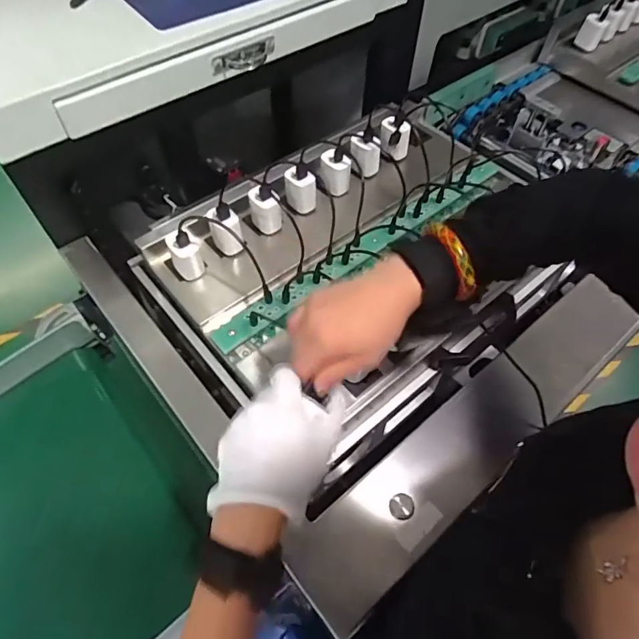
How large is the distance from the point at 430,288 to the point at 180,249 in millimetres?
300

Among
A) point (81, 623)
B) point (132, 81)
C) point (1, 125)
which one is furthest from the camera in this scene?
point (81, 623)

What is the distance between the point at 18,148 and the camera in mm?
513

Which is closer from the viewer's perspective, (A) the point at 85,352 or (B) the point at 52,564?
(A) the point at 85,352

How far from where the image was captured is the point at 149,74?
0.546 meters

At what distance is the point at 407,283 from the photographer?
14.45 inches

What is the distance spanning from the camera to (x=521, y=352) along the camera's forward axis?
0.576 m

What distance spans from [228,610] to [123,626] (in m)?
0.627

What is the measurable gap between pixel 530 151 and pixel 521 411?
0.628 meters

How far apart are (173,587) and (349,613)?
1.276 feet

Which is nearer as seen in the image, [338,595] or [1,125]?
[1,125]

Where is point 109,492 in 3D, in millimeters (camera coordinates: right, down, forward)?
(-383, 314, 839)

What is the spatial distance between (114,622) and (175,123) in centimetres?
77.7

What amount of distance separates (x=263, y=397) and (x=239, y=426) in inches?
1.11

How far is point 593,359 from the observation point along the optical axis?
0.549 meters

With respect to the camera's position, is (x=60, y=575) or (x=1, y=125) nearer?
(x=1, y=125)

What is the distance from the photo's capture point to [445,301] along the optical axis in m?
0.390

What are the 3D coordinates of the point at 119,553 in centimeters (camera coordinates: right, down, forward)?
(-34.6, 40.5, 79.9)

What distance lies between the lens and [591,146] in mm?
867

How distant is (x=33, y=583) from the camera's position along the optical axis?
0.728 meters

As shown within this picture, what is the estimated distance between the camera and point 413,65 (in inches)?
37.02

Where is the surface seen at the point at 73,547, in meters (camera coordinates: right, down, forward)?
(-0.414, 0.383, 0.775)

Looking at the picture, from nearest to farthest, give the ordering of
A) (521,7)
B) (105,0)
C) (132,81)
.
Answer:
1. (132,81)
2. (105,0)
3. (521,7)
